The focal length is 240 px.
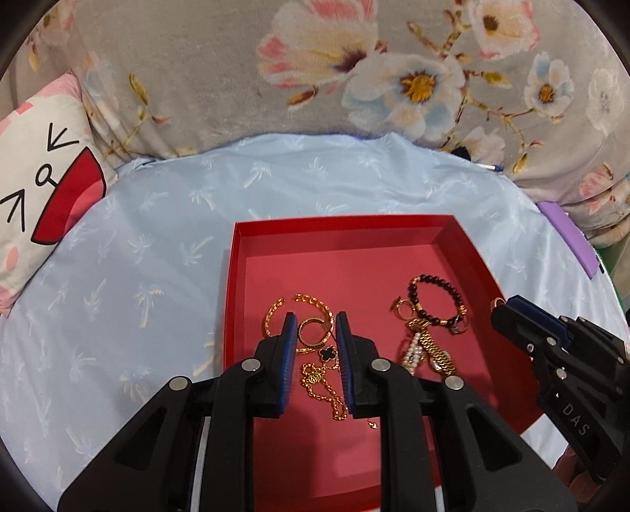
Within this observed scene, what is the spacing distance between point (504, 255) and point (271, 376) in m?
0.365

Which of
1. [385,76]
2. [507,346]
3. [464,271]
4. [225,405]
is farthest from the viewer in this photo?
[385,76]

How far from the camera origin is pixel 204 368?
0.566ft

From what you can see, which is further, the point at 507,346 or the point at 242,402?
the point at 507,346

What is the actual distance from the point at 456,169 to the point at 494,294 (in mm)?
276

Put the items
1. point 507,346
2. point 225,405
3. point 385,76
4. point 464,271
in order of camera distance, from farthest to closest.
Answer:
point 385,76, point 464,271, point 507,346, point 225,405

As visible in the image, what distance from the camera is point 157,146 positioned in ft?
1.202

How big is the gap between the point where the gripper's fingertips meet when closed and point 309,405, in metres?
0.086

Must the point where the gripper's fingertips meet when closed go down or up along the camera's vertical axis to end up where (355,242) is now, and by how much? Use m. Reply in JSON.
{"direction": "up", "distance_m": 0.049}

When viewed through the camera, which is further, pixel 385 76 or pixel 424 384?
pixel 385 76

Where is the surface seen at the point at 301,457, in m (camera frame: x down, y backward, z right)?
(0.147, -0.132, -0.010)

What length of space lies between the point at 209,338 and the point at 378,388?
0.170m

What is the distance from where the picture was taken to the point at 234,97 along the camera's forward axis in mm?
321

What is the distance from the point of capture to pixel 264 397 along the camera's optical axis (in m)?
0.063

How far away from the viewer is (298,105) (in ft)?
1.144

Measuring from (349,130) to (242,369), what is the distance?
1.419ft

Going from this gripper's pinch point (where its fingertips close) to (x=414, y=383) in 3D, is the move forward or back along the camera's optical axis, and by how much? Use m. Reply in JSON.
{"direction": "back", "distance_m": 0.065}

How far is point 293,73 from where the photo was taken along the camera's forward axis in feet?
0.972

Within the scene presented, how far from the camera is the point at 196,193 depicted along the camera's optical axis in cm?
30.4

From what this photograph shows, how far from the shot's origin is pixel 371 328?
208 mm

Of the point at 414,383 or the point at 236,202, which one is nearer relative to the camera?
the point at 414,383

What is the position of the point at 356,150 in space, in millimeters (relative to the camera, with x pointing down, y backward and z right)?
(-174, -371, 69)

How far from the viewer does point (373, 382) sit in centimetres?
7.2

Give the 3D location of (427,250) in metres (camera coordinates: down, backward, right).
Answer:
(-0.006, -0.273, 0.136)

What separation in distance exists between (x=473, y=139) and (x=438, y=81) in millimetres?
168

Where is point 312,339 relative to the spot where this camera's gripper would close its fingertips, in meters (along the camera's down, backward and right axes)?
(0.036, -0.067, -0.002)

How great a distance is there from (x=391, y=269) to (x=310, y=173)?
0.582ft
